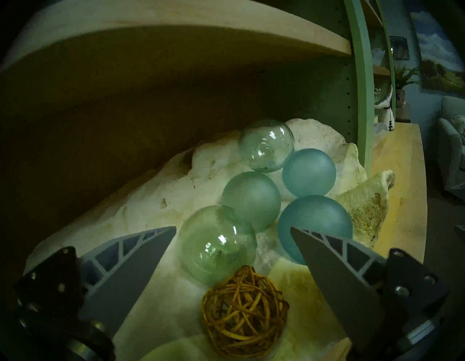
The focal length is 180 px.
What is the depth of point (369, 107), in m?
0.33
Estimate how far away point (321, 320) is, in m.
0.11
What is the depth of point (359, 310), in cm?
5.1
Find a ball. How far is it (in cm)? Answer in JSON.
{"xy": [309, 171], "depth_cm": 29.4}
